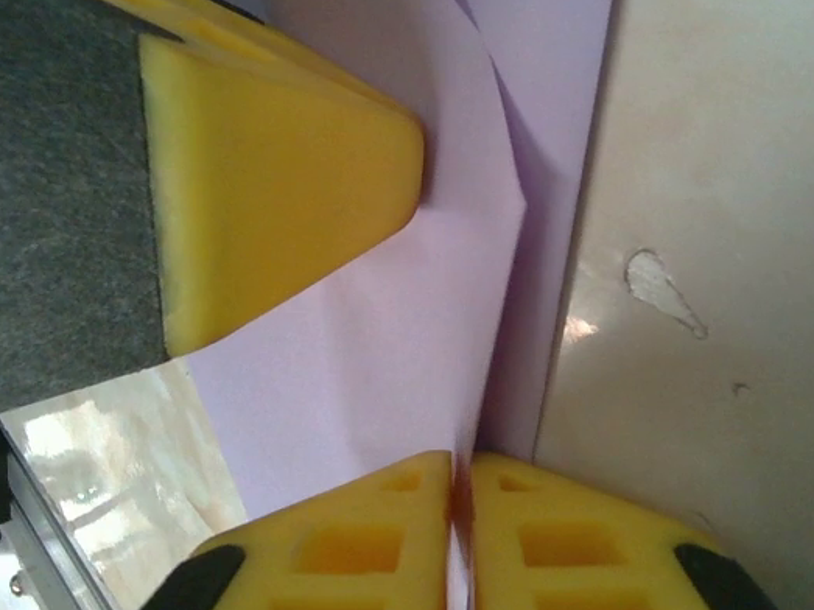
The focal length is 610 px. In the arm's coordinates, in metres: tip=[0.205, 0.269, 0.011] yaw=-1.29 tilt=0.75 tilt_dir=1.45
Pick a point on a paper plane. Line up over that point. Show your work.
Paper plane: pixel (428, 340)
Going straight down, the gripper lands at: (471, 475)
Error right in the image ~ -0.008 m
Error up in the image ~ 0.021 m
Image right, in the arm's axes = (cos(yaw), sin(yaw)) = (cos(-1.29), sin(-1.29)) = (0.277, -0.961)
Image up, in the arm's axes = (-sin(yaw), cos(yaw)) = (0.961, 0.277)
Move = error right * image right + error up * image up = -0.008 * (0.277, -0.961) + 0.021 * (0.961, 0.277) = (0.018, 0.014) m
Target = tip + move = (0.205, 0.269) + (0.018, 0.014) = (0.223, 0.283) m
Length of the move = sqrt(0.018**2 + 0.014**2) = 0.023 m
Lined up already (within 0.02 m)? 0.023 >= 0.02, so no
